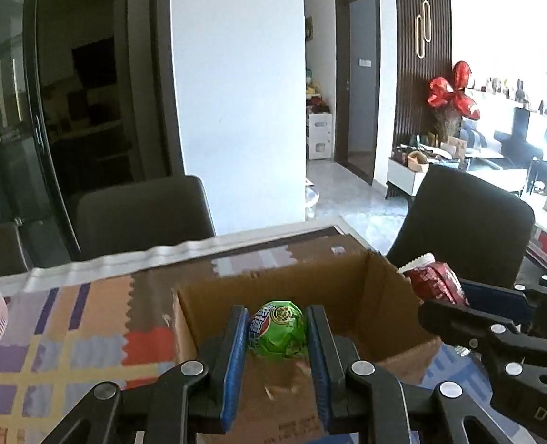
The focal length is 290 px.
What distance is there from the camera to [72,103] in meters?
2.61

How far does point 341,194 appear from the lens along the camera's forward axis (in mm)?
2719

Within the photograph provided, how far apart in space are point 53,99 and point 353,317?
3.76 metres

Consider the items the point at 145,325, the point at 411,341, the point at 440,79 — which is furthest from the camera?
the point at 440,79

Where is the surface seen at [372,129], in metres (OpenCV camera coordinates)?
(1.162, -1.114, 3.222)

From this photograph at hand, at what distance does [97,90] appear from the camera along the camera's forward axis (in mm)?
2632

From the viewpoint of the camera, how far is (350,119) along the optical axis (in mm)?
3434

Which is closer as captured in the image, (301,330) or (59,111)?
(301,330)

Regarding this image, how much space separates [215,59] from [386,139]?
1.84 m

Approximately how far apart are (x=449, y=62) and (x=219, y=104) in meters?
2.28

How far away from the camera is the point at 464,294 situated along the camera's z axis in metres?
0.13

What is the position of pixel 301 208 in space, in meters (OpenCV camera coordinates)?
(0.153, -0.076, 1.593)

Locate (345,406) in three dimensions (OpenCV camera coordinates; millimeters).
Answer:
(19, 49, 65)

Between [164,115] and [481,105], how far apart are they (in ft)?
9.93

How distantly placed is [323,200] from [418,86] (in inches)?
54.07

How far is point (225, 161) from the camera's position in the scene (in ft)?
4.44

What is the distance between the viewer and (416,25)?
1.83 metres

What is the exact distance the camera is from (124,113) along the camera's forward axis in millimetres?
1351

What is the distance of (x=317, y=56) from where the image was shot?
136.33 inches

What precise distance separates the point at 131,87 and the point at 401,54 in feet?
6.75

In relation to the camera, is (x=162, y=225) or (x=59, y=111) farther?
(x=59, y=111)

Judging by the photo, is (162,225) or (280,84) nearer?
(162,225)

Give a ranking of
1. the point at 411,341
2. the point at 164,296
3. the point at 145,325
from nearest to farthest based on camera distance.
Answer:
the point at 411,341
the point at 145,325
the point at 164,296
